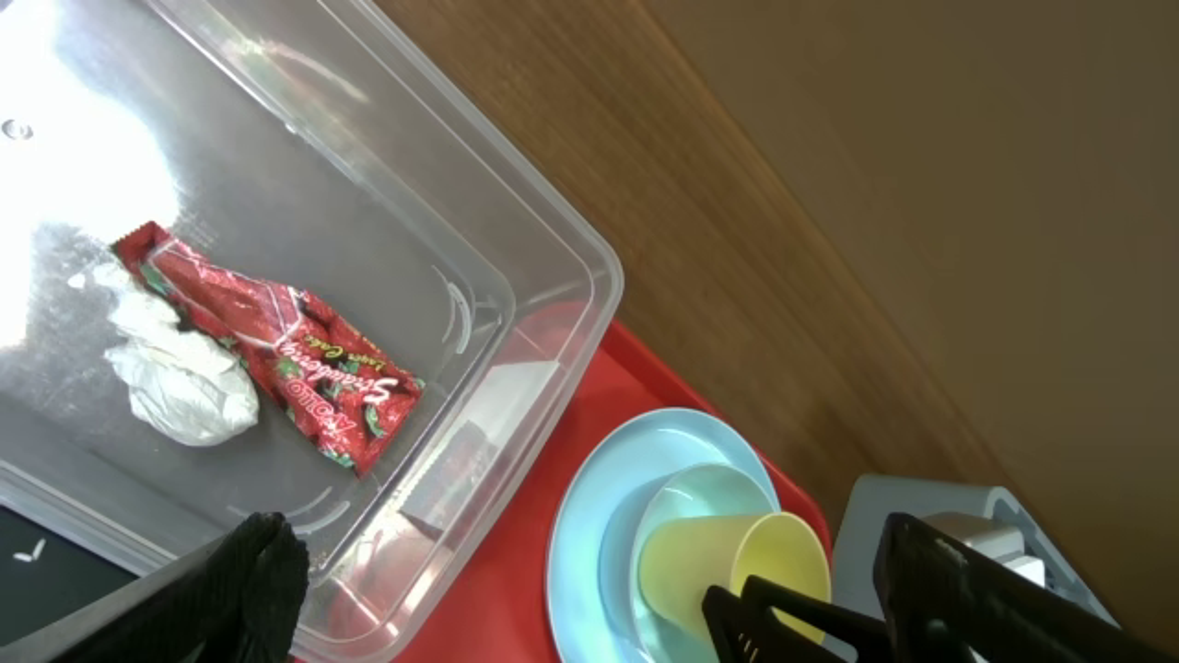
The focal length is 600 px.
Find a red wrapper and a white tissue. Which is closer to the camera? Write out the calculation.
Red wrapper: pixel (321, 369), depth ≈ 27.0 cm
White tissue: pixel (194, 396), depth ≈ 22.4 cm
Compare the depths: 22.4 < 27.0
Closer to the camera: white tissue
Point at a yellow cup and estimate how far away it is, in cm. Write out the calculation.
Location: (710, 551)
Opposite edges: (643, 597), (817, 538)
Size in pixels = √((817 - 643)² + (597 - 538)²) = 184 px
True size ≈ 9.6 cm
Depth = focal length · true size / size in pixels = 600 · 9.6 / 184 = 31.3 cm
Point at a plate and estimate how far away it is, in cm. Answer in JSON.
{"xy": [673, 439], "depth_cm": 38.5}
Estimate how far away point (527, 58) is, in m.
0.387
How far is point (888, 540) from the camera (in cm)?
9.2
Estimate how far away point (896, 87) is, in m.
0.415
